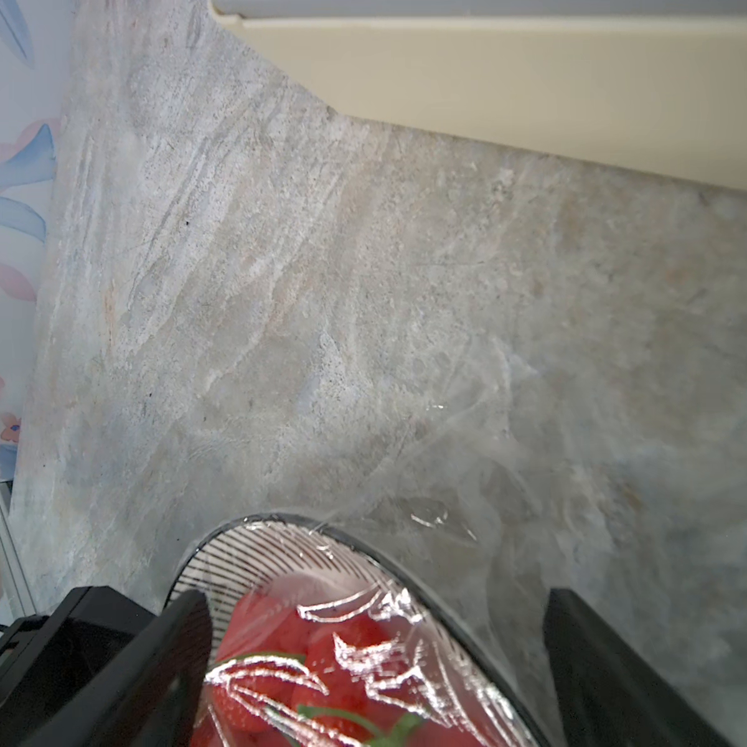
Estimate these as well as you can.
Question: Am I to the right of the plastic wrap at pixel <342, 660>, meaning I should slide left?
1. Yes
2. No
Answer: 1.

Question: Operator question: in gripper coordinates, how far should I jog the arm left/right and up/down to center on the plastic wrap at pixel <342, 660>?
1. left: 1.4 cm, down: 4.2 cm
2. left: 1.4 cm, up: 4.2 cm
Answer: 1.

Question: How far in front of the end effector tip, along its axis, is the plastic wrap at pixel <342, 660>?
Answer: 1.5 cm

